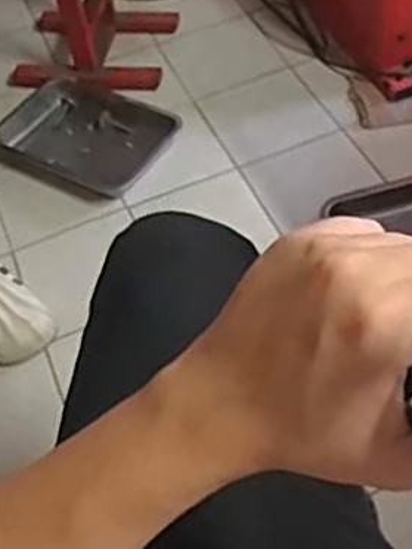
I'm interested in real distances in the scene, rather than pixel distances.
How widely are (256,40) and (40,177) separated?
0.484 m

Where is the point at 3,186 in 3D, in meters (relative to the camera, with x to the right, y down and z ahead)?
(-0.343, -0.150, 1.386)

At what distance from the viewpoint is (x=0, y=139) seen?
1.406m

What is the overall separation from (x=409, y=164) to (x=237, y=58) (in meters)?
0.399

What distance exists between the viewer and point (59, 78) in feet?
4.793

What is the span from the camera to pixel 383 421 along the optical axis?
0.276 metres

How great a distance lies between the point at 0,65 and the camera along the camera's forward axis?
1.573 metres

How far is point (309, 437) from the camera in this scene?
280 millimetres

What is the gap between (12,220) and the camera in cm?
134.0

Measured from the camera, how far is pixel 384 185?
126.7 centimetres

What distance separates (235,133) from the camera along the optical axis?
4.565 feet

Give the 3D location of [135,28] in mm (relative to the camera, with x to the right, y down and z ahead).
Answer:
(-136, -475, 1558)

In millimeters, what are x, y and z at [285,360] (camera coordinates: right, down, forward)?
(27, 29, 279)

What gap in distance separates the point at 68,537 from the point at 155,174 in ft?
3.427

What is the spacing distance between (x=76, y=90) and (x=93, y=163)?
0.163 meters

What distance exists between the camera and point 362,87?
4.685 ft
